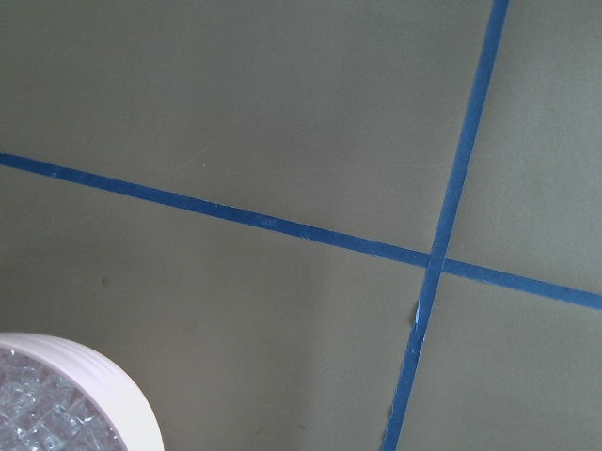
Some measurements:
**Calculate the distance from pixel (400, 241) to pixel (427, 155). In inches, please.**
Best guess: 2.5 in.

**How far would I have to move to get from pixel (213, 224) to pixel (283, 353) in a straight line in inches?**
The distance is about 4.2 in.

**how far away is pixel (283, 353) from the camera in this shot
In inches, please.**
That's 12.4 in.

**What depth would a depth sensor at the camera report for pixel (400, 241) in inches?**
Its depth is about 12.0 in.

